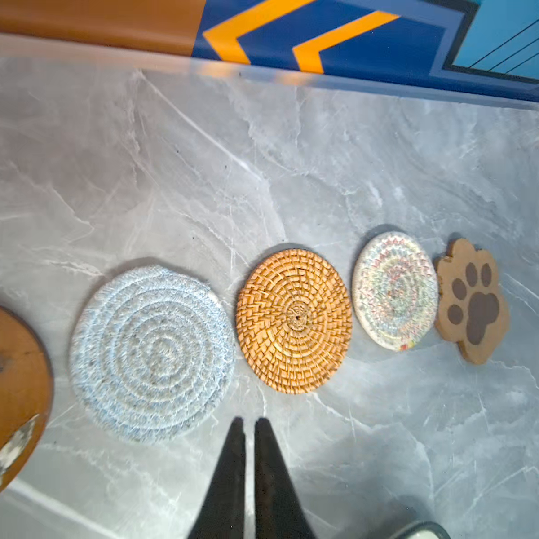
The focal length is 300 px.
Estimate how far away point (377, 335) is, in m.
0.270
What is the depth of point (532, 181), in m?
0.411
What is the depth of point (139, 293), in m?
0.199
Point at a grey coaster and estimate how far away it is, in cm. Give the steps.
Pixel: (152, 351)
Edges: (77, 320), (226, 389)
Size in pixels = sqrt((226 - 77)^2 + (389 - 320)^2) = 164 px
Real size ≈ 10.6 cm
Distance = focal length * real size / size in pixels = 300 * 10.6 / 164 = 19.4 cm
